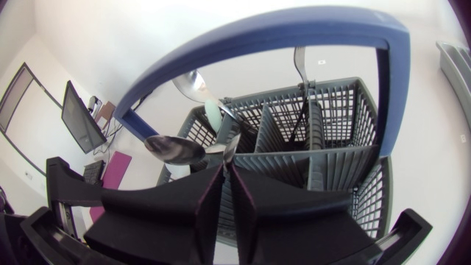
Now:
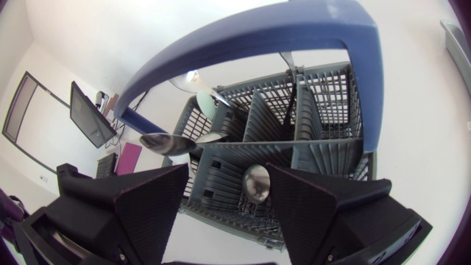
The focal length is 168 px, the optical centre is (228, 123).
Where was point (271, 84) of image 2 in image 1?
[281, 97]
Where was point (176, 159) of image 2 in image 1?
[175, 171]
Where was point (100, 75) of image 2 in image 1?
[95, 80]
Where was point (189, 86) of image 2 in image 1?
[196, 95]
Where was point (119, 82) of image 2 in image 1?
[113, 90]
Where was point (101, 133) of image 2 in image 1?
[90, 139]
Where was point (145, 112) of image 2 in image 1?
hidden
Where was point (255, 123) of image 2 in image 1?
[264, 135]
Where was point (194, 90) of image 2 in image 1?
[201, 99]
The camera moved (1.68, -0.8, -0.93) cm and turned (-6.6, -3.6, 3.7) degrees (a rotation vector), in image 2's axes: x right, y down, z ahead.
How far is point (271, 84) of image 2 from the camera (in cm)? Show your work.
Same point in image 1: (281, 97)
Lens distortion: small
Without the rotation = (281, 97) rotated by (6.6, 3.6, -3.7) degrees = (292, 72)
Disparity in x = 292 − 271 = 21 px
Pixels from centre = 292 − 228 = 64 px
Depth = (focal length × move right − pixels from centre × move ahead) / disparity = (168 × 1.68 − 64 × (-0.93)) / 21 = (282.24 − (-59.52)) / 21 = 341.76 / 21 = 16.3 cm
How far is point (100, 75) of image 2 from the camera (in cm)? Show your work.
Same point in image 1: (95, 80)
Lens distortion: too large to triangulate
Estimated depth ≈ 140.3 cm
